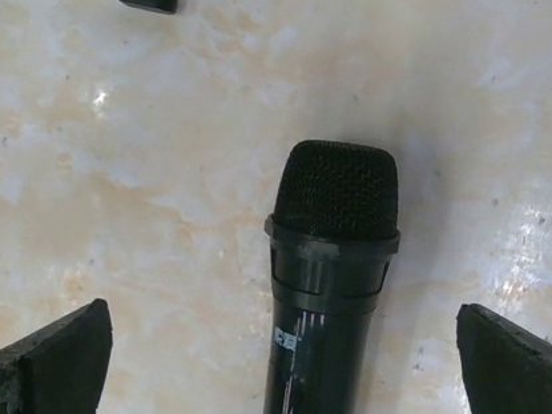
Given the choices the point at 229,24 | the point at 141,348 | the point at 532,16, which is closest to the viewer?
the point at 532,16

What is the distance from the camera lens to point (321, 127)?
0.238m

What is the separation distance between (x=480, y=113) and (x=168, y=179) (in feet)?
0.436

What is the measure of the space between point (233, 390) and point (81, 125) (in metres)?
0.137

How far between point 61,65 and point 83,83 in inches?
0.48

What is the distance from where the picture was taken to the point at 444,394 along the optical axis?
23.9 centimetres

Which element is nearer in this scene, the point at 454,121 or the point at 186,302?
the point at 454,121

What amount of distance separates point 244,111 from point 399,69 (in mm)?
66

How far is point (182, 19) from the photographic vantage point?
0.245 meters

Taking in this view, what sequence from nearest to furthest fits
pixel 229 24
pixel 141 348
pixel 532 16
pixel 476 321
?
pixel 476 321 < pixel 532 16 < pixel 229 24 < pixel 141 348

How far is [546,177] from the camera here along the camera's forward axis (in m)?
0.221

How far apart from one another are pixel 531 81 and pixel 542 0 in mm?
30

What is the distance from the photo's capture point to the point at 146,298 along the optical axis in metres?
0.263

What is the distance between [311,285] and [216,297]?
0.220 ft

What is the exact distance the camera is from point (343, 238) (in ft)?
0.640

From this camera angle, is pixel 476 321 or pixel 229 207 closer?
pixel 476 321

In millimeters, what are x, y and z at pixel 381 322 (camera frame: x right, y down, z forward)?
(45, 49, 241)

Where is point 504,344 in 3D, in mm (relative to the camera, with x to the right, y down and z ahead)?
(46, 28, 113)

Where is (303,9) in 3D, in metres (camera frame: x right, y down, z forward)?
(0.011, -0.079, 0.234)

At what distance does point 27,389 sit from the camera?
10.1 centimetres

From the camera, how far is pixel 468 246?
23.0 cm

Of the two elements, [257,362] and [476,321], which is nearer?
[476,321]

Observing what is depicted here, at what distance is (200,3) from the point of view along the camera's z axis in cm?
24.3
